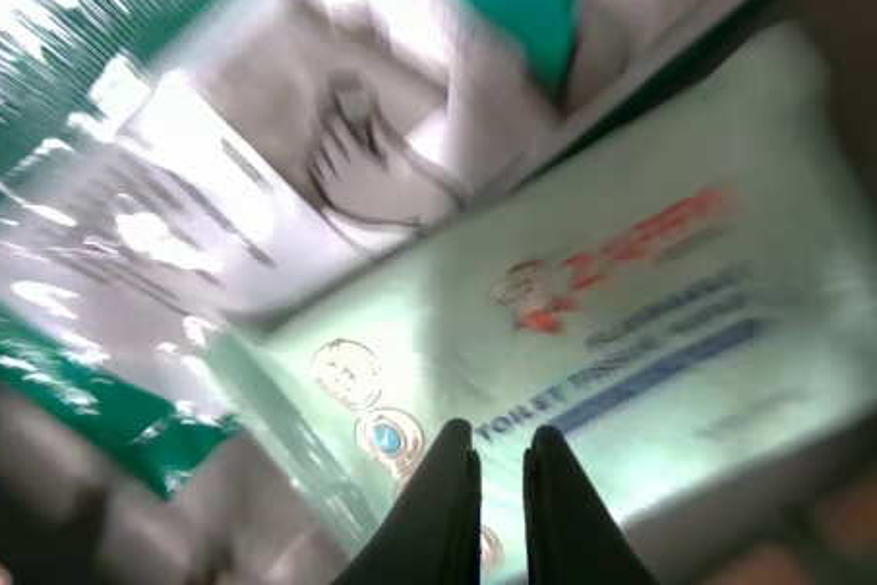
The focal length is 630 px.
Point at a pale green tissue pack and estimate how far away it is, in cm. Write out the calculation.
Location: (657, 310)
Edges: (326, 514), (861, 195)
Apparent span = √((861 - 326)² + (514 - 195)²) = 623 px
Actual span ≈ 13.5 cm
Distance = focal length · actual span / apparent span = 630 · 13.5 / 623 = 13.7 cm
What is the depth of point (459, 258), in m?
0.123
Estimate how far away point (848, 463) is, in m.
0.139
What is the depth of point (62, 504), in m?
0.148
